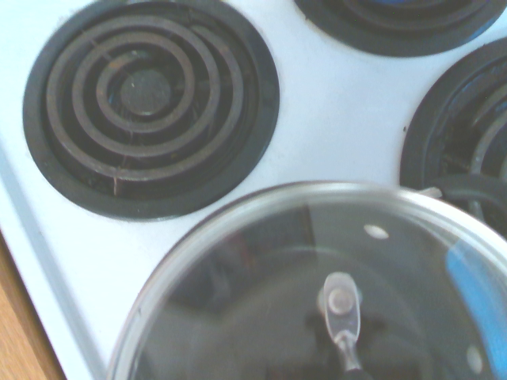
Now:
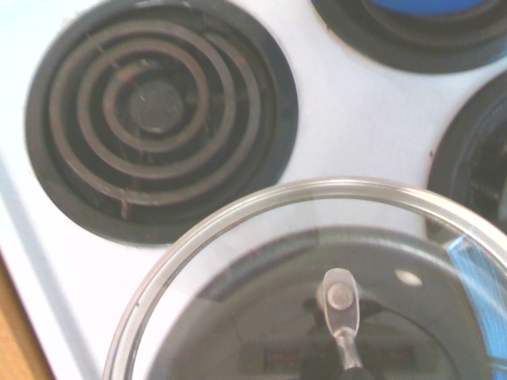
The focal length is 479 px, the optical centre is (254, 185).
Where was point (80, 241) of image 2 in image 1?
[75, 219]
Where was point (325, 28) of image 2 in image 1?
[304, 18]
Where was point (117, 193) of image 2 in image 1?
[109, 171]
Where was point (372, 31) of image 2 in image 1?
[347, 19]
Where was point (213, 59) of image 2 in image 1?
[198, 48]
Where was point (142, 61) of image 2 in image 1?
[133, 52]
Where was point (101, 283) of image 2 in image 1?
[95, 257]
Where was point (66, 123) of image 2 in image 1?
[62, 109]
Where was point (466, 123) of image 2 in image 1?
[436, 99]
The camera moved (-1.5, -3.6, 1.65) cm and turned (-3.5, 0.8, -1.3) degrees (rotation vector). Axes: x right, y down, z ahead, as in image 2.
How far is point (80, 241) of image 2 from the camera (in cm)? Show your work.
Match in image 1: (75, 219)
Lens distortion: small
Corrected for the turn = (75, 219) rotated by (3.5, -0.8, 1.3) degrees = (67, 186)
Shift in y = 186 - 241 = -55 px
Pixels from centre = 186 - 185 = 1 px
Depth = (focal length × move down - pixels from centre × move ahead) / shift = (479 × (-3.6) - 1 × 1.65) / (-55) = (-1724.4 - 1.65) / (-55) = -1726.05 / (-55) = 31.4 cm
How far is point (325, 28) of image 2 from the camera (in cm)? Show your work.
Match in image 1: (304, 18)
Lens distortion: small
Corrected for the turn = (304, 18) rotated by (3.5, -0.8, 1.3) degrees = (303, -14)
Shift in y = -14 - 28 = -42 px
Pixels from centre = -14 - 185 = -199 px
Depth = (focal length × move down - pixels from centre × move ahead) / shift = (479 × (-3.6) - (-199) × 1.65) / (-42) = (-1724.4 - (-328.35)) / (-42) = -1396.05 / (-42) = 33.2 cm
